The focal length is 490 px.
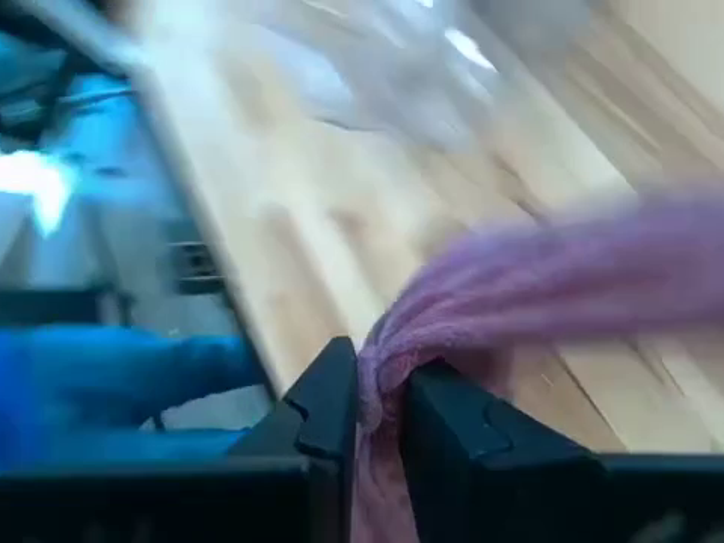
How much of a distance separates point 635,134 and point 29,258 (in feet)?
11.273

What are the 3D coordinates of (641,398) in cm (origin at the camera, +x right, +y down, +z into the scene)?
(15.6, 7.1, 28.0)

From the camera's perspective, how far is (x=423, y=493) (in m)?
0.081

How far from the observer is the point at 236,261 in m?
0.492

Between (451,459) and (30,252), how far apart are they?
3.503 meters

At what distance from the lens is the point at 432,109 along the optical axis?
0.369 metres

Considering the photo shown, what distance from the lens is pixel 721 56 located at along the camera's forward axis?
10.54 inches

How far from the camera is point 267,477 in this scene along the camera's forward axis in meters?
0.034

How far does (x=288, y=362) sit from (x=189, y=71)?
0.366 meters

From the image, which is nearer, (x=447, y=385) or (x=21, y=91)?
(x=447, y=385)

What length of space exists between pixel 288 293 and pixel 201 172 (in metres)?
0.195

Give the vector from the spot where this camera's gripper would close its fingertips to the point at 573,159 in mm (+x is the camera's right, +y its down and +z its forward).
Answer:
(126, -88, 199)

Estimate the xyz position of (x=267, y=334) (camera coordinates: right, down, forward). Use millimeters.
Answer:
(-90, 59, 459)

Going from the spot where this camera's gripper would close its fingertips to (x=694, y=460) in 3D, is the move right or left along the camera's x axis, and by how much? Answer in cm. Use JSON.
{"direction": "right", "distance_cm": 2.1}

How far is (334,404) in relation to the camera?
72 mm

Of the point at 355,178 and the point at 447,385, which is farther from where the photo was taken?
the point at 355,178

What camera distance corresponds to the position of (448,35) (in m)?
0.363

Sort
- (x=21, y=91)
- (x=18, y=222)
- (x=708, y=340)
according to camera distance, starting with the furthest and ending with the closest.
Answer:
(x=18, y=222), (x=21, y=91), (x=708, y=340)

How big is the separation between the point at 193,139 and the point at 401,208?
0.976 ft

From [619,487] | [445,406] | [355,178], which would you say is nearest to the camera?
[619,487]

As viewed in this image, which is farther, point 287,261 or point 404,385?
point 287,261

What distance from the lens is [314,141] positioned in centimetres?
43.8

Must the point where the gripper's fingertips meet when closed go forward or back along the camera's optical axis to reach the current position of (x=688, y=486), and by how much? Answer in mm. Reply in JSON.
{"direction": "back", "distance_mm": 73}

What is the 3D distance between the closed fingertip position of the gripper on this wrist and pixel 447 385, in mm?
30

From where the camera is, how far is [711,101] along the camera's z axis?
10.61 inches

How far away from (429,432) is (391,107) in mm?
349

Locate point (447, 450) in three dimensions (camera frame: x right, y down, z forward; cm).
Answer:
(1.2, 2.5, 6.9)
